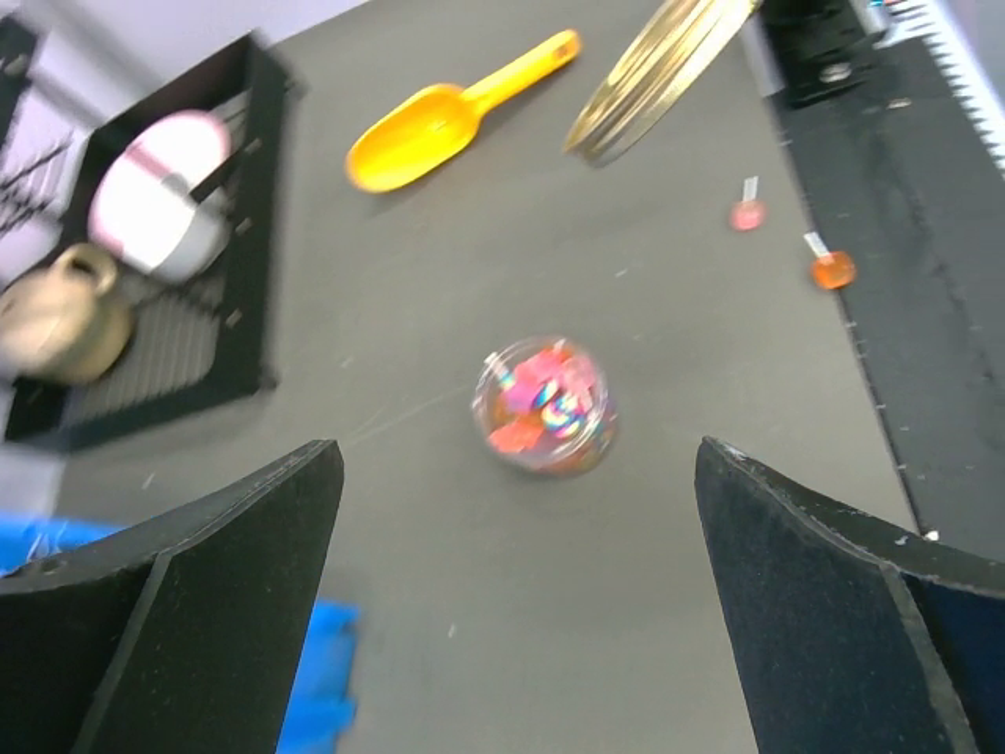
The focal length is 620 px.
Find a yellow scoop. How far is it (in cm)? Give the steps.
Position in the image: (427, 129)
Edges: (354, 183), (563, 31)
Apparent size = √((563 - 354)² + (183 - 31)²) = 258 px
Physical size ≈ 23.3 cm
Distance from the camera = focal length · physical size / apparent size = 620 · 23.3 / 258 = 56.0 cm
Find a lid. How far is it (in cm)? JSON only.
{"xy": [688, 32], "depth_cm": 16.7}
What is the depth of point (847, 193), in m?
0.418
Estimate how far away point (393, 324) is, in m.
0.522
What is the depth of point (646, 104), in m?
0.175
